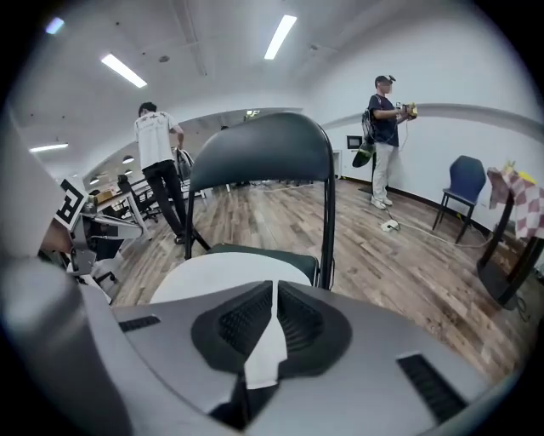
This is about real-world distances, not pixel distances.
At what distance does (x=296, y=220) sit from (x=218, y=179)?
1.108 metres

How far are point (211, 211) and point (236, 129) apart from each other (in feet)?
6.419

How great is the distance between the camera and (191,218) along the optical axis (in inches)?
15.43

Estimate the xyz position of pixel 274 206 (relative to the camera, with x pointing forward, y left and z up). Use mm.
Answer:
(1840, 12, 181)

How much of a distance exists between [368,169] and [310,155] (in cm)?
279.6

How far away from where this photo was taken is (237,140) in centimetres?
30.9

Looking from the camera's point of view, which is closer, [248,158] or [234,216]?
[248,158]

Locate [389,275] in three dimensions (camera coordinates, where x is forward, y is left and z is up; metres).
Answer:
(0.596, -0.709, -0.348)

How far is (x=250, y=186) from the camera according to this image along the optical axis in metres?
3.443

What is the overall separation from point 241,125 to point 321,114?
12.016 ft

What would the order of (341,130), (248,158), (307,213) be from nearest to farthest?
(248,158) → (307,213) → (341,130)

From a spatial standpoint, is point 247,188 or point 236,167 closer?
point 236,167

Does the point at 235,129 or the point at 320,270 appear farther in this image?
the point at 235,129

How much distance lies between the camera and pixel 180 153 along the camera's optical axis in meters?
1.173

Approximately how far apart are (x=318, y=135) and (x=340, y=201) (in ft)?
5.535

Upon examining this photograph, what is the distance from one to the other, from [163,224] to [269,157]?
8.111 feet

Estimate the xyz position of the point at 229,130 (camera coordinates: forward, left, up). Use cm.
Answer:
(32.3, 13.3, 26.1)

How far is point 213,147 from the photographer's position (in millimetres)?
338

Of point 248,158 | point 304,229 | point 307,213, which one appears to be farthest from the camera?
point 307,213

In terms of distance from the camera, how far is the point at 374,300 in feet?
1.655

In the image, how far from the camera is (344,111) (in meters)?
2.066

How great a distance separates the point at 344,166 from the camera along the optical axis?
2.758 metres

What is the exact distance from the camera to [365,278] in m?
0.636
